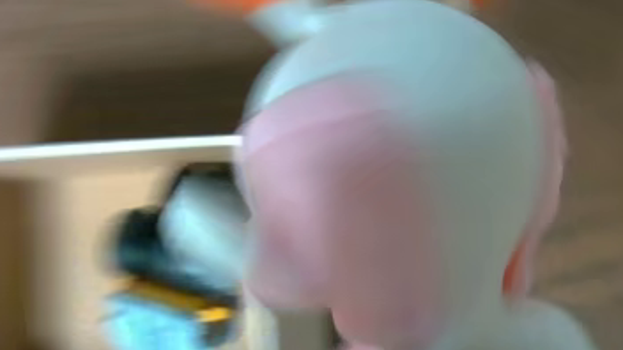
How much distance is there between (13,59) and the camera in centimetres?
39.4

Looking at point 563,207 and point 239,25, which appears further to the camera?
point 239,25

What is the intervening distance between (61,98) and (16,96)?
0.030 meters

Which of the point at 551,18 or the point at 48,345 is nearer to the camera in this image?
the point at 551,18

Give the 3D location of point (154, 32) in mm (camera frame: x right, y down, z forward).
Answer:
(-92, -86, 371)

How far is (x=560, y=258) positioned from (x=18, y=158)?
0.270 m

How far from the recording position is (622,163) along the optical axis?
293mm

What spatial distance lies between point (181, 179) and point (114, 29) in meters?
0.134

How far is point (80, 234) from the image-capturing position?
37.2 cm

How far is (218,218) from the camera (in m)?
0.272

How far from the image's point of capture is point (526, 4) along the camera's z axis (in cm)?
31.3

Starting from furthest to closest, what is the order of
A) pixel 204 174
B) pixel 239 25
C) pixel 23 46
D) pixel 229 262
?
pixel 23 46
pixel 239 25
pixel 204 174
pixel 229 262

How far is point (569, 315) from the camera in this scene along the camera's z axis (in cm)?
29.5

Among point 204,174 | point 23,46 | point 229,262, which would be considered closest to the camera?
point 229,262

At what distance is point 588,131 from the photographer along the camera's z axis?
0.981ft

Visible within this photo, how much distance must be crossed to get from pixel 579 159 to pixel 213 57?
0.222 m

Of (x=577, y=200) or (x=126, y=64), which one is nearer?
(x=577, y=200)

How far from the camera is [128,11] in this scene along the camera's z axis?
0.376 metres

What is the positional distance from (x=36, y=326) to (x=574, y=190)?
1.074 feet

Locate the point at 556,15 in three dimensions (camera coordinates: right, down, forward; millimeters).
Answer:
(138, -90, 308)

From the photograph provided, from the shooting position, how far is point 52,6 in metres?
0.390

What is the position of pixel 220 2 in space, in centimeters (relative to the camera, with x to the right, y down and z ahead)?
(-5.2, -10.3, 36.1)

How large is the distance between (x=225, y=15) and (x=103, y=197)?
13.2 cm
